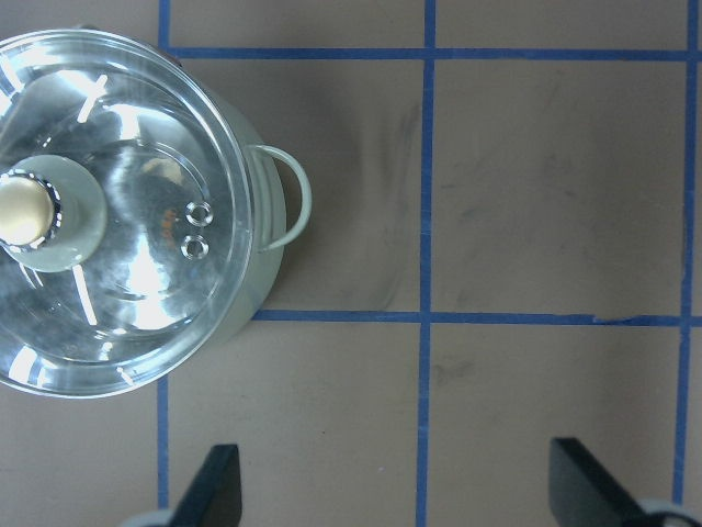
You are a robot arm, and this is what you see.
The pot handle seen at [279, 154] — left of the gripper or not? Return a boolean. True
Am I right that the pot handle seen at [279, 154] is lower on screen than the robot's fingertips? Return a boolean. False.
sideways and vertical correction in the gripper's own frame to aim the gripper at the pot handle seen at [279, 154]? 0.064 metres to the left; 0.115 metres up.
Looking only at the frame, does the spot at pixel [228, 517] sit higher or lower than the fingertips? Lower.
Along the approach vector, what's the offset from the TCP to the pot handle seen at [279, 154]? 0.198 metres.
